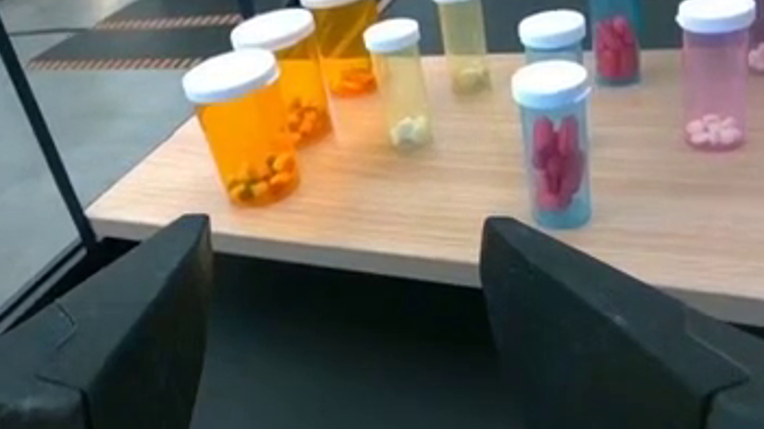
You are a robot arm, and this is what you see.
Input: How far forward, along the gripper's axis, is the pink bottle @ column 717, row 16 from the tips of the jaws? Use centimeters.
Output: roughly 17.0cm
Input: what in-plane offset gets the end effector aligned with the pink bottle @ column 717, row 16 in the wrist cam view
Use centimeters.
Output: right by 15.5cm; up by 0.2cm
